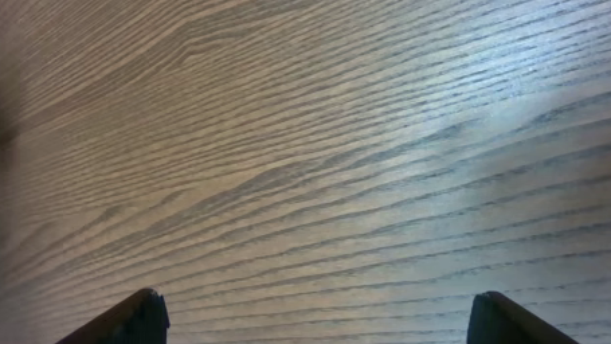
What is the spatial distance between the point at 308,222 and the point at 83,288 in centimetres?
24.2

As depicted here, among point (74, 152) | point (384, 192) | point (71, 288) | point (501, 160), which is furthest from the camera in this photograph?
point (71, 288)

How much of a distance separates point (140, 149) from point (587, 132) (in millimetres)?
274

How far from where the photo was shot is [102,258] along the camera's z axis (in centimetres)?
36.1

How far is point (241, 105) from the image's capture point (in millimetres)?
262

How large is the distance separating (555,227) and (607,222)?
0.020m

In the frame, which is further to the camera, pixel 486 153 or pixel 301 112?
pixel 301 112

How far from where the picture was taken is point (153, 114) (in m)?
0.302

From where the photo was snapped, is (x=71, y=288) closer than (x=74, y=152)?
No

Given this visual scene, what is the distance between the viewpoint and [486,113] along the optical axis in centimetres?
19.2

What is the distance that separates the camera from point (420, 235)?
8.61 inches

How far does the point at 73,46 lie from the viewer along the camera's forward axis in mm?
336

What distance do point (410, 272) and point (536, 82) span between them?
4.30 inches

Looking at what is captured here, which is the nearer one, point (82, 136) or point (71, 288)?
point (82, 136)

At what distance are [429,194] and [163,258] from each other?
204mm

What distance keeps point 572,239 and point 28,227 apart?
0.438 m

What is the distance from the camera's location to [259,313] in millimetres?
283

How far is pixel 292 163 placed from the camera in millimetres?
250

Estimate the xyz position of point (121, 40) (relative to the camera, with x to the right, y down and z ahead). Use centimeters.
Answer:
(-13.0, -9.3, 30.7)

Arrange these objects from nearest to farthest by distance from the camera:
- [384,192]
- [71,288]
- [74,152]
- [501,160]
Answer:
1. [501,160]
2. [384,192]
3. [74,152]
4. [71,288]

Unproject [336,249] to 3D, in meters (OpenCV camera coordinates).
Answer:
(0.017, 0.043, 0.245)

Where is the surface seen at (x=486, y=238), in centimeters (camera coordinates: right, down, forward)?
(8.5, 3.1, 20.2)

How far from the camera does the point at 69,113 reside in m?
0.353
